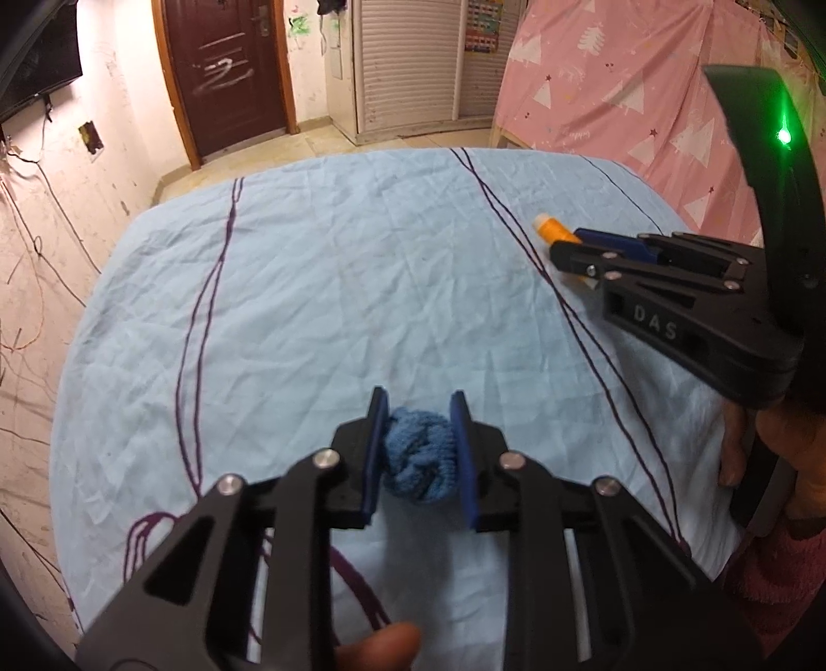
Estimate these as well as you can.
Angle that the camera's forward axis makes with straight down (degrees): 33
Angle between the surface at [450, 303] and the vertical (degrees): 90
